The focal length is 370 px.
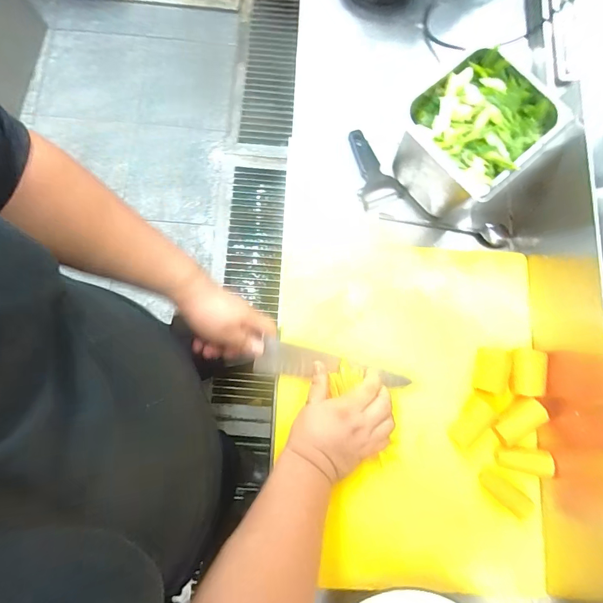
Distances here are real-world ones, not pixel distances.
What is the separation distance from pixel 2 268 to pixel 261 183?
1356mm

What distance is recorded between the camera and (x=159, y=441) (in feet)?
0.945

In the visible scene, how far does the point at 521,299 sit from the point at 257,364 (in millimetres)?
377

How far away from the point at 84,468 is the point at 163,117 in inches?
64.51

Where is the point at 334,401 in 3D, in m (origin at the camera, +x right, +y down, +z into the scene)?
(0.040, 0.121, 0.444)

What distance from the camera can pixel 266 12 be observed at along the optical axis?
168.4 cm

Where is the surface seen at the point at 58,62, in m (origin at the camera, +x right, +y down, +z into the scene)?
(-1.068, -1.052, 1.610)

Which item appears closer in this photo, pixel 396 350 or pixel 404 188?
pixel 396 350

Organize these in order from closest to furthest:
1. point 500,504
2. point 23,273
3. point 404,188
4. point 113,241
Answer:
point 23,273 < point 113,241 < point 500,504 < point 404,188

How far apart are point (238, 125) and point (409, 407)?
141.6cm

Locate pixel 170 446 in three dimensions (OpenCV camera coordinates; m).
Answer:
(-0.106, 0.117, 0.296)

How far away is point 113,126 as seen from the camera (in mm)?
1518

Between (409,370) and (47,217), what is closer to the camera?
(47,217)

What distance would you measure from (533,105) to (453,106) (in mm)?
103

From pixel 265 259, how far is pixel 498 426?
108.1 cm

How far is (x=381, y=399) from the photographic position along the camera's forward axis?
447mm

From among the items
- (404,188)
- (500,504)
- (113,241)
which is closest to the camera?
(113,241)

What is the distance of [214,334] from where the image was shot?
46.0 centimetres

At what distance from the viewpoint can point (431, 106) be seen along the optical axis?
479 millimetres

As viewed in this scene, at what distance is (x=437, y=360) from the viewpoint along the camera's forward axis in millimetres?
502

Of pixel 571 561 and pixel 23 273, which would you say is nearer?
pixel 23 273

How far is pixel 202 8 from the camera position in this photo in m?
1.705

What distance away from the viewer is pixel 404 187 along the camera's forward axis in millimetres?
589
